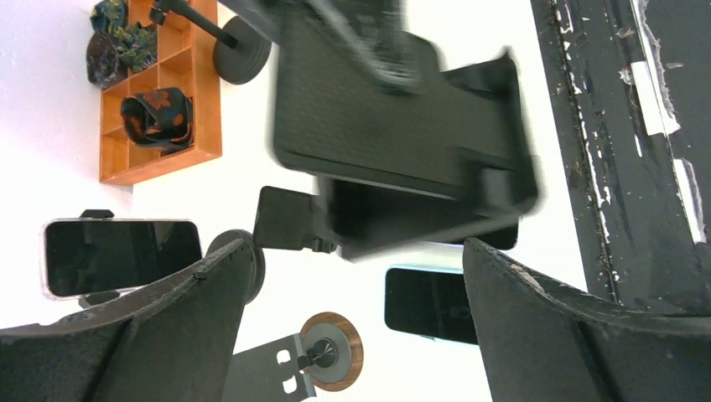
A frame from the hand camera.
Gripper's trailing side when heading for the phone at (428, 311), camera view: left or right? left
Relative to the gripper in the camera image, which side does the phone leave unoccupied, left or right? left
